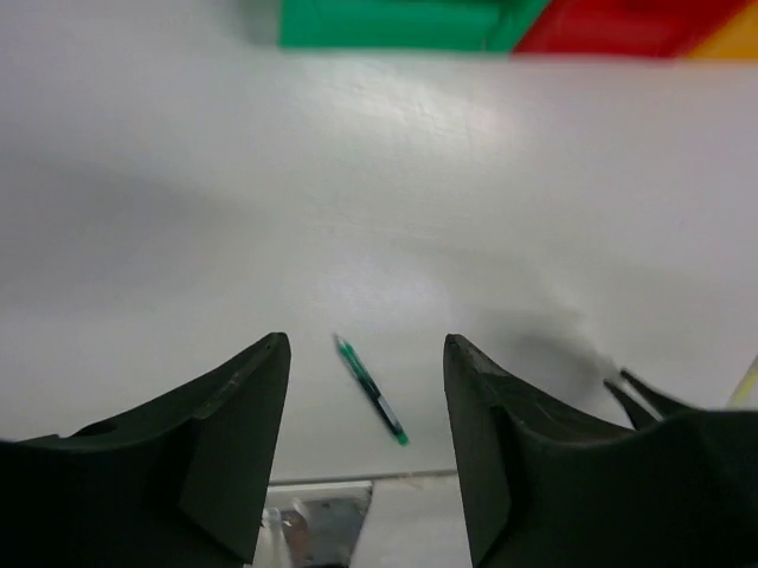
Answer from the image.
**Question:** How far would my fingertips travel in a straight line to get to the teal pen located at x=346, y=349 in centimeters?
**Answer:** 17.2 centimeters

**Question:** quick check: the yellow bin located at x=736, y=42 left or right of the tool tip
**Answer:** Right

**Question:** If the end effector travels 10 centimeters straight along where it's pointed, does it stop short of the yellow bin? True or false?
**Answer:** True

